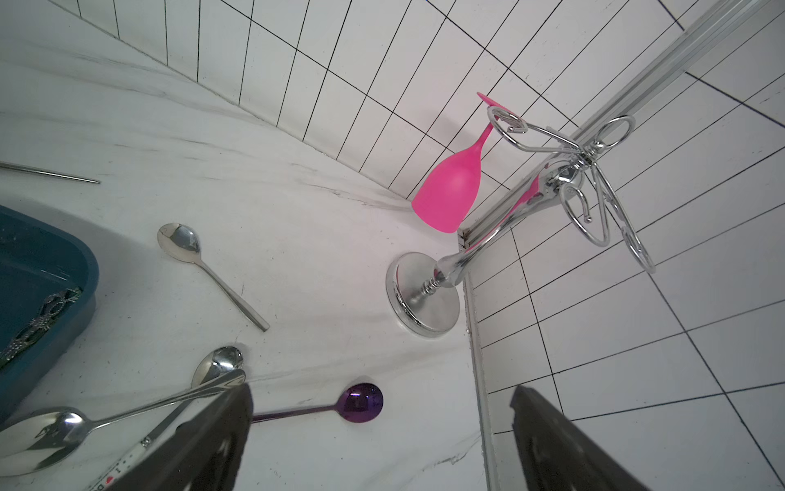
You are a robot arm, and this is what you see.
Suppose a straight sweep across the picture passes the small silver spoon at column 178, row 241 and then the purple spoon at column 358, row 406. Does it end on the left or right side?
right
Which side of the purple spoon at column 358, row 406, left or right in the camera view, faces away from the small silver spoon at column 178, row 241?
right
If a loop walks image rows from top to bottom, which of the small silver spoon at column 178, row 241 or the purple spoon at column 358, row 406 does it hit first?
the small silver spoon
